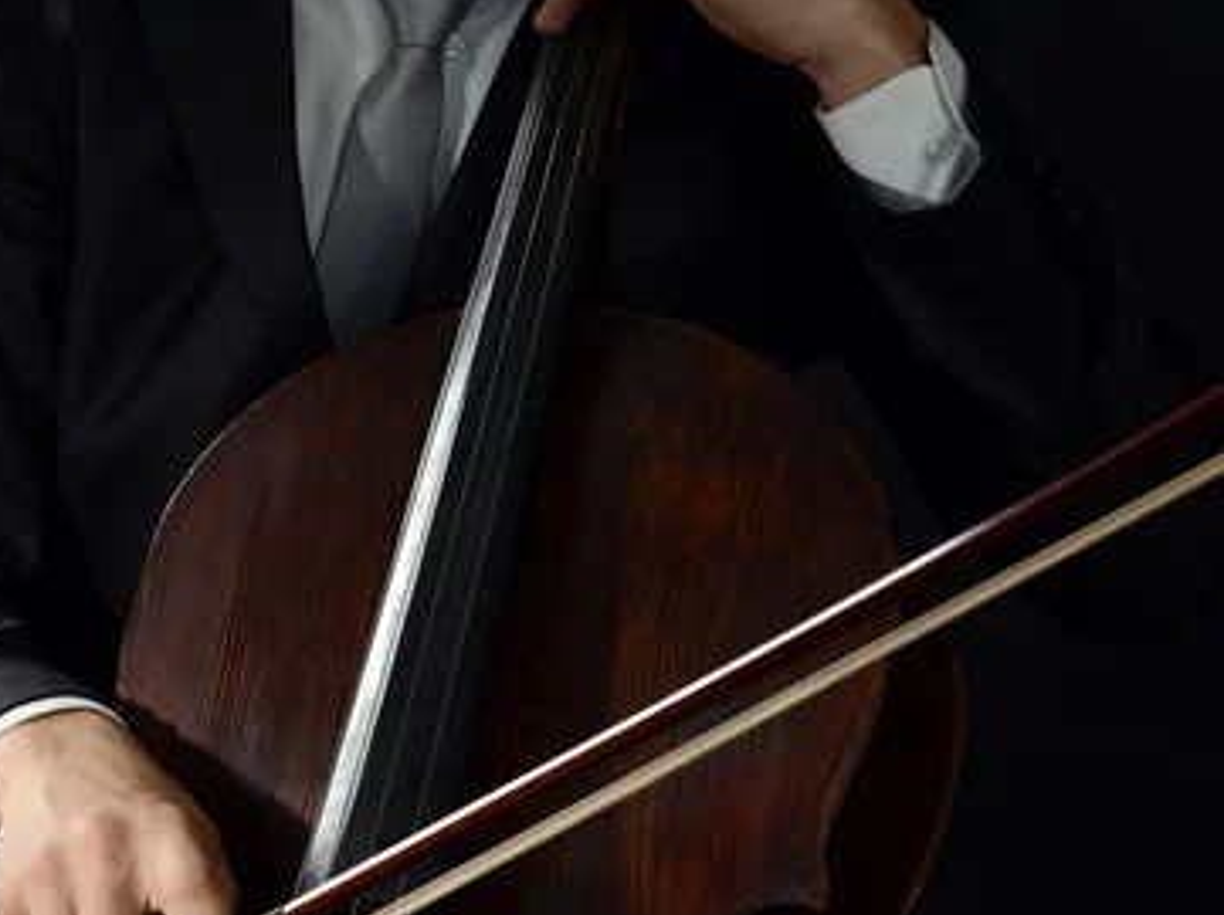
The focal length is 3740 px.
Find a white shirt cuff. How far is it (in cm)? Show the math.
Position in the image: (910, 133)
Endpoints: (879, 201), (951, 42)
Span in the image = sqrt((951 - 879)^2 + (201 - 42)^2) = 175 px
Actual span ≈ 6.9 cm
Distance from the camera = focal length * actual span / span in the image = 3740 * 6.9 / 175 = 147.5 cm
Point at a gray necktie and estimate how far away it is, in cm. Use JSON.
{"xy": [388, 140], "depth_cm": 164.7}
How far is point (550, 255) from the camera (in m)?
1.447
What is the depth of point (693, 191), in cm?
159.3
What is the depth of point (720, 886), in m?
1.310
